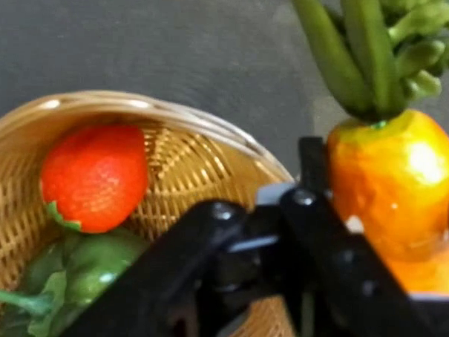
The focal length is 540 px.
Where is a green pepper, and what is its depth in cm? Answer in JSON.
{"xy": [91, 266], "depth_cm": 22.3}
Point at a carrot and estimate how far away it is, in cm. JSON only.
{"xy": [395, 200], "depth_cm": 14.1}
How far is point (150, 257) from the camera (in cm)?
10.3
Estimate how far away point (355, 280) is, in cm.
9.1
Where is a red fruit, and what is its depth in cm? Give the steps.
Position in the image: (96, 177)
Edge pixels: (90, 126), (98, 232)
Size in the image = sqrt((98 - 90)^2 + (232 - 126)^2) = 106 px
Real size ≈ 4.4 cm
Distance from the camera = focal length * real size / size in the image = 540 * 4.4 / 106 = 22.4 cm
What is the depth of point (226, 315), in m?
0.118
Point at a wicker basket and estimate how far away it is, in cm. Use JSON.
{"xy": [188, 148], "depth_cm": 23.9}
